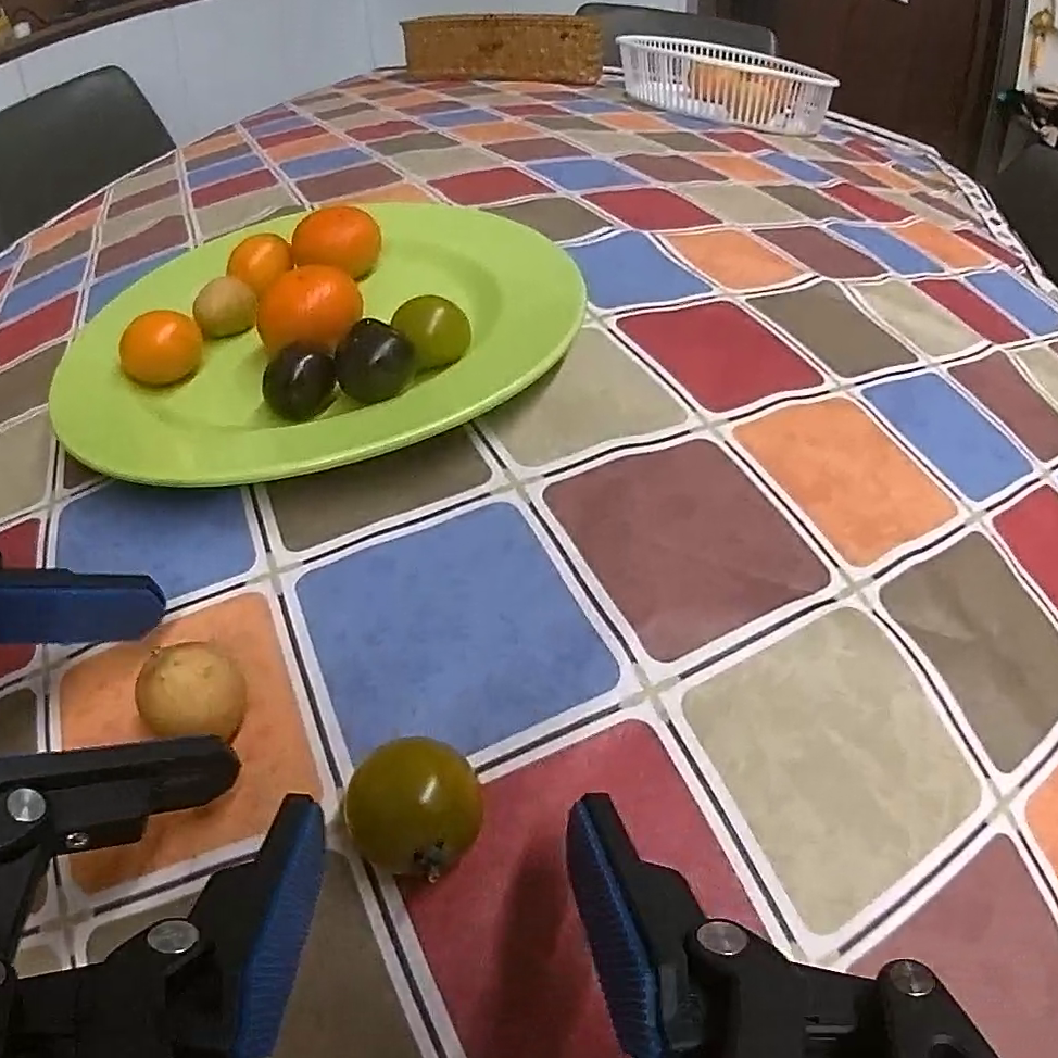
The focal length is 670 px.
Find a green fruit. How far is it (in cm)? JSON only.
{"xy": [414, 800], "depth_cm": 12.2}
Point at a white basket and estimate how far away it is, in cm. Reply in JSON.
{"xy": [674, 74], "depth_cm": 50.0}
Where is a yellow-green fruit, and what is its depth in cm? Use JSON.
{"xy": [227, 299], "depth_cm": 24.4}
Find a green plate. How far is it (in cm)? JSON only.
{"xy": [517, 285], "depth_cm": 24.6}
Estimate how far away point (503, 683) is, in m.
0.161
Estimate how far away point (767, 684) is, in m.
0.155
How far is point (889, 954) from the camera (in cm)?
11.3
